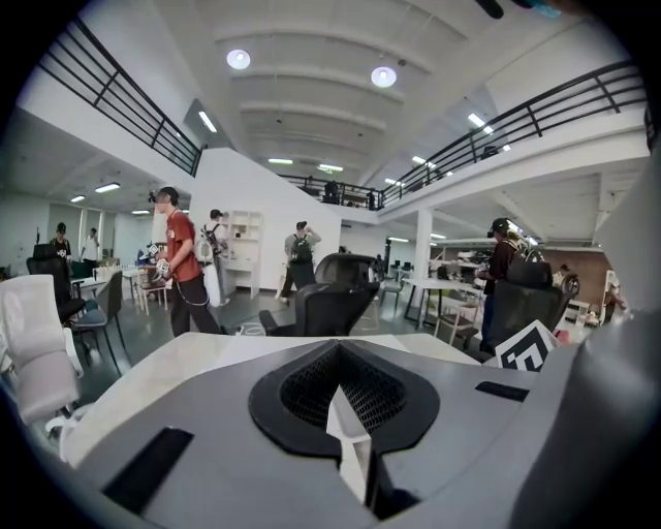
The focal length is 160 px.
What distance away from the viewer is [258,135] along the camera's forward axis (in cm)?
446.0

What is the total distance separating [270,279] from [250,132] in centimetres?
540.1

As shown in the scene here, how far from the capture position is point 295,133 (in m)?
4.555

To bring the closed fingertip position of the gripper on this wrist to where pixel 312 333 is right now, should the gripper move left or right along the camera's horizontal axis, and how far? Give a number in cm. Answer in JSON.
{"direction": "left", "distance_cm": 12.9}

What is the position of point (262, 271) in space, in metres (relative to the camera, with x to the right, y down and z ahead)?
(-1.649, 0.177, 3.368)

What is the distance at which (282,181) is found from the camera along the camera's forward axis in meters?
3.294

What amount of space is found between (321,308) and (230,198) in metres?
3.712

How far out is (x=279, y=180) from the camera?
128.88 inches

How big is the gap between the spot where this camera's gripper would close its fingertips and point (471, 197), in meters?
3.295

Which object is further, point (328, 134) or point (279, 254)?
point (328, 134)

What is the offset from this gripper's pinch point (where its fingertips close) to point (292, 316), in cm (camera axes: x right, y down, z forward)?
(-69.8, 81.3, 230.9)

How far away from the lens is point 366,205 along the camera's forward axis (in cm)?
529.3

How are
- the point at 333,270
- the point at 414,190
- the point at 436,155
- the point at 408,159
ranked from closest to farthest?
the point at 333,270 → the point at 436,155 → the point at 414,190 → the point at 408,159

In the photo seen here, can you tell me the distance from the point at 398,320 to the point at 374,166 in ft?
18.071

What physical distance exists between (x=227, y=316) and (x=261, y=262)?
1.524 meters

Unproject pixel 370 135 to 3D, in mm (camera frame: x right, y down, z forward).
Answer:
(1242, -4549, 4588)

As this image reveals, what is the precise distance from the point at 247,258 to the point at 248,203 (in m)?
1.274

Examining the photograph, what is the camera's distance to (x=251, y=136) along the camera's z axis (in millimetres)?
4459

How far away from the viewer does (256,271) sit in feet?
10.614

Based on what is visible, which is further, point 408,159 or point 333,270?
point 408,159

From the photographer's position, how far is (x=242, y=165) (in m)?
3.036

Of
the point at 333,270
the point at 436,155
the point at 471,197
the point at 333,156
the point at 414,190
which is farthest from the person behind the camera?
the point at 333,156

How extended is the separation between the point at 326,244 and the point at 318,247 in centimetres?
20.9

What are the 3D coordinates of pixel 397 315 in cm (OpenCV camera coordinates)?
(118.5, 100.4, 280.5)

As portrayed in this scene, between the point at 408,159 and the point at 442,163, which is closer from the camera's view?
the point at 442,163

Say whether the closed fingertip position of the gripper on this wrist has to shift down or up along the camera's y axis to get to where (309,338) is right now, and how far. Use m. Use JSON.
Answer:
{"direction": "down", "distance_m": 0.264}

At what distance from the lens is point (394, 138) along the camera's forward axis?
4.127 metres
